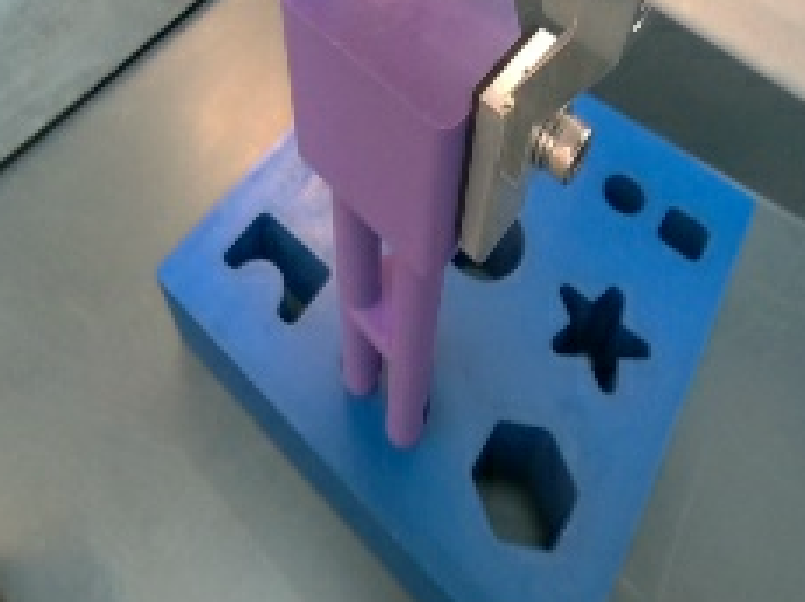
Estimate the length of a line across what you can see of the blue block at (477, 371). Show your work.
Actual span ≈ 24.4 cm
Opposite edges: (334, 501), (704, 168)
Span in pixels = sqrt((704 - 334)^2 + (501 - 168)^2) = 498 px
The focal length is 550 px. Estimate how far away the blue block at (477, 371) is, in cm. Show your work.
Distance from the camera = focal length * actual span / span in pixels = 550 * 24.4 / 498 = 26.9 cm
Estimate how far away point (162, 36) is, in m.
0.445
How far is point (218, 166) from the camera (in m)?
0.378
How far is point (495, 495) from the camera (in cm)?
27.2
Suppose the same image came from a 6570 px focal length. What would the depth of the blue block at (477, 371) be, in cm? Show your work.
Distance from the camera = focal length * actual span / span in pixels = 6570 * 24.4 / 498 = 321.9 cm
